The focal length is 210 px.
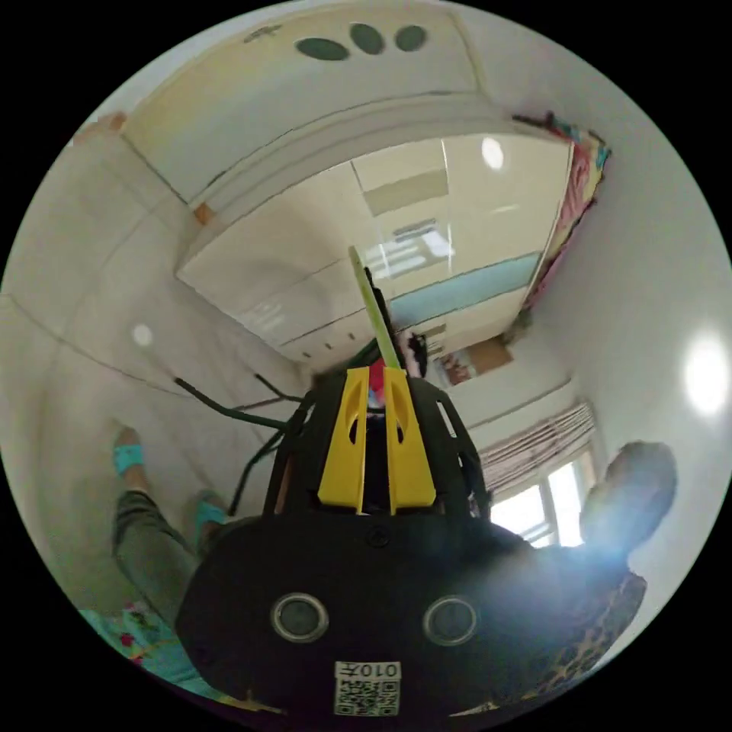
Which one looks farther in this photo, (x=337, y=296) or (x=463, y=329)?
(x=463, y=329)

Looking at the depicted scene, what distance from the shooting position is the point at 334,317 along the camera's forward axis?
126.6 centimetres

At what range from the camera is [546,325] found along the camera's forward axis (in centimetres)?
230.1

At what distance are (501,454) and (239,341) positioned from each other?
2563 millimetres

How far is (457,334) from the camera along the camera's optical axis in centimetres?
207.3

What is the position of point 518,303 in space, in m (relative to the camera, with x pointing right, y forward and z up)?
(1.531, 1.790, 0.712)

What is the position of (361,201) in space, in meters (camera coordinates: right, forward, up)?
(-0.023, 0.663, 0.654)

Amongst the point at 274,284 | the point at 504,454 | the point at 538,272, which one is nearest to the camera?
the point at 274,284

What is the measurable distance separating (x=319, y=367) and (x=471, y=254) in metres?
1.398

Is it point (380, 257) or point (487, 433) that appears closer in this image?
point (380, 257)

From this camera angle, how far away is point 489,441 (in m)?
2.184

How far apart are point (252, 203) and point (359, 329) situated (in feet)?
3.274

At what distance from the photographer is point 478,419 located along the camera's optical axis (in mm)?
2349

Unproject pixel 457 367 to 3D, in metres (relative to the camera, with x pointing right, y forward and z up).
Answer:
(1.172, 2.650, 0.083)

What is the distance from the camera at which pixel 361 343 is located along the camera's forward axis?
1614 mm

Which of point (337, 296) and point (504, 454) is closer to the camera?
point (337, 296)

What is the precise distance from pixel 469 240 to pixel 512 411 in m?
2.124

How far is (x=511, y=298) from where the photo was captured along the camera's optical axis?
1673mm

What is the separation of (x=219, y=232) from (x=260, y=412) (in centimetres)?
88.3

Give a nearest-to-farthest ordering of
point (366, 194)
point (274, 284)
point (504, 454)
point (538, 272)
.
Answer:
point (366, 194) → point (274, 284) → point (538, 272) → point (504, 454)

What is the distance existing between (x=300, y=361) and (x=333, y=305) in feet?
2.006

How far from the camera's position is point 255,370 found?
44.49 inches

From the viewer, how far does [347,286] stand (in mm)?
1065
